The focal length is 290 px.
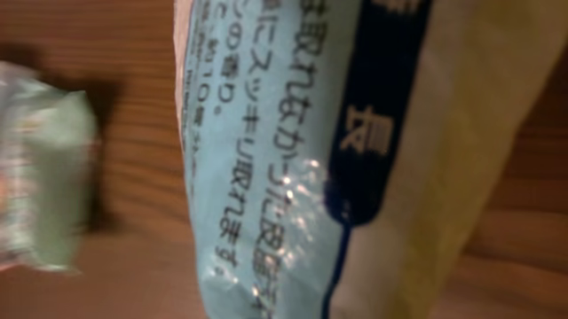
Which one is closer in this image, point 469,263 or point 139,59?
point 469,263

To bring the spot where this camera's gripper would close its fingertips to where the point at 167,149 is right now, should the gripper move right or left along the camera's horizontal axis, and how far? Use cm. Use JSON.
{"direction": "left", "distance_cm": 7.4}

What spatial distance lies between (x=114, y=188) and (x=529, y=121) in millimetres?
246

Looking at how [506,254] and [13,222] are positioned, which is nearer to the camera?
[506,254]

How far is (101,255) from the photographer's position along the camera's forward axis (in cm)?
20.5

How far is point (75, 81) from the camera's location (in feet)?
0.679

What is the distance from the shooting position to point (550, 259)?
0.443ft

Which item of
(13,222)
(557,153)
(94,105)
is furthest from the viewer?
(94,105)

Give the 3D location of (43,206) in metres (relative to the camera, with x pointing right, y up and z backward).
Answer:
(-0.143, -0.029, -0.172)

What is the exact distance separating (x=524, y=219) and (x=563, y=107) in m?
0.055

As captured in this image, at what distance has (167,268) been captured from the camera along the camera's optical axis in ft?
0.626

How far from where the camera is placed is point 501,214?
140mm

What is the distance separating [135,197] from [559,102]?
243 millimetres

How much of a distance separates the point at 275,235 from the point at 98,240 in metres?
0.201

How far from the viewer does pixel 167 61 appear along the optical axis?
18.7 cm

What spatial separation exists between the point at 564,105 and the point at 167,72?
0.215 m

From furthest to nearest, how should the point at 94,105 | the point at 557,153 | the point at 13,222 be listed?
1. the point at 94,105
2. the point at 13,222
3. the point at 557,153

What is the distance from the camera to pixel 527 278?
0.138 meters

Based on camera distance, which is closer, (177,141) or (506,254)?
(506,254)

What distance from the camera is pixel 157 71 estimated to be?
0.189 m

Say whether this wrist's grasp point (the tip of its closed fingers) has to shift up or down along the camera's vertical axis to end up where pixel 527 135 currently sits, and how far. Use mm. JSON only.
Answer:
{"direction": "up", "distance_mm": 46}

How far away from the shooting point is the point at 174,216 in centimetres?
18.8

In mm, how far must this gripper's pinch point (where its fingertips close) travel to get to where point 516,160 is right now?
126

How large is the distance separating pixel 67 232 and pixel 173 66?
0.127 m

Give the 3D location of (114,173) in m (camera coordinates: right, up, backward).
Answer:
(-0.116, -0.011, -0.200)

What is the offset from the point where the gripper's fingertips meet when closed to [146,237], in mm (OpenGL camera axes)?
(-91, -19, -100)

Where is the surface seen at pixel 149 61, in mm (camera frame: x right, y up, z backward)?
(-87, 64, -190)
